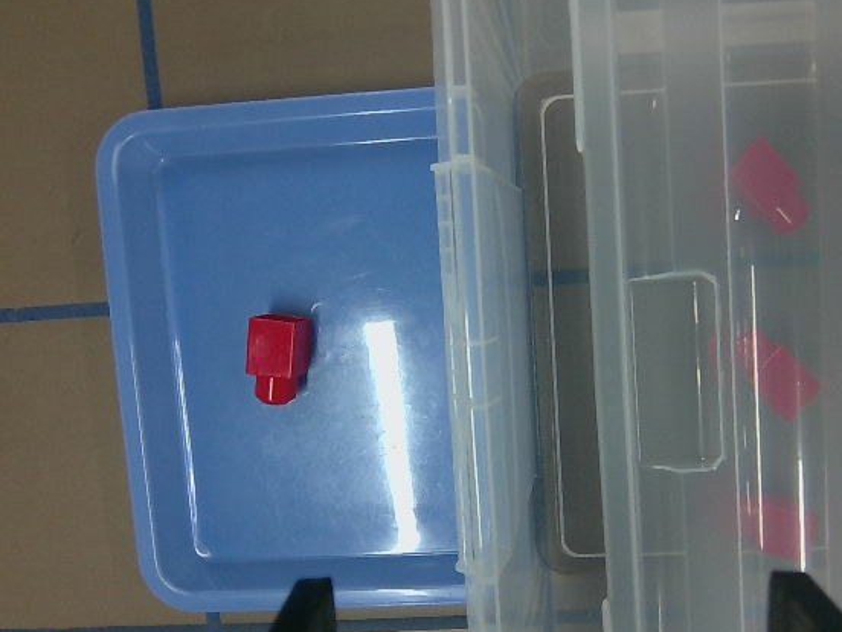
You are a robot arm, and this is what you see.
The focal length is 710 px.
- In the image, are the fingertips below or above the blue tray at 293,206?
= below
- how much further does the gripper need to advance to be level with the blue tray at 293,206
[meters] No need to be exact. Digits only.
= 0.33
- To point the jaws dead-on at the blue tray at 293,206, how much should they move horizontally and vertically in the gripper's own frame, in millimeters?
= left 147; up 110
